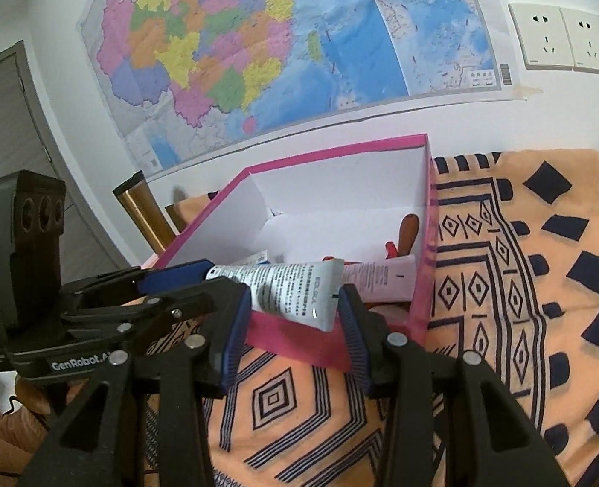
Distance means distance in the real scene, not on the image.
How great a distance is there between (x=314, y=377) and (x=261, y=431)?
7.2 centimetres

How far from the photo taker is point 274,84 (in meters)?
0.351

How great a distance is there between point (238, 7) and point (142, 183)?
40.0 cm

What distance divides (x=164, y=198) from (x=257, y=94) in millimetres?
510

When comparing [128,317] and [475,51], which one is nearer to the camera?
[128,317]

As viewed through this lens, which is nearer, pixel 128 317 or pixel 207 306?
pixel 128 317

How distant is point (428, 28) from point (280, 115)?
266 mm

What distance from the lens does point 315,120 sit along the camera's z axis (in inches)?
14.50

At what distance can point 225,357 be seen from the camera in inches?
2.88

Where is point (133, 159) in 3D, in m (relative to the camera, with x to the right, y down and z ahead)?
(-0.524, -0.256, 0.678)

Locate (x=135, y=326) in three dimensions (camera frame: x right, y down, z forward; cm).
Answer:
(-7.2, 3.8, 9.6)

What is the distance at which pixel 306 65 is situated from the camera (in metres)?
0.311

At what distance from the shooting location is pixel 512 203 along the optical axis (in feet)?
0.852

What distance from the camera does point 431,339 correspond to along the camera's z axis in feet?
0.665

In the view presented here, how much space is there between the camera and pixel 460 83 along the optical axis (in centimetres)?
23.7

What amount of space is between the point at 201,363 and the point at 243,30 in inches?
17.11

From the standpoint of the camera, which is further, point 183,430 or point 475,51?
point 475,51

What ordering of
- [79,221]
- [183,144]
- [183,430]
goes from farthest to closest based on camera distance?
[79,221]
[183,144]
[183,430]

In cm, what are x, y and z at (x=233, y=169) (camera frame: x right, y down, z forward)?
(-13.7, -15.3, 51.7)

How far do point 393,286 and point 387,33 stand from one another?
29.8 centimetres

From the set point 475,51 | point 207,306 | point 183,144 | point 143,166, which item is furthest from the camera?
point 143,166

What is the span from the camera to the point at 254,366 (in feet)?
0.834

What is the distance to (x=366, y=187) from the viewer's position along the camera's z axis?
13.69 inches
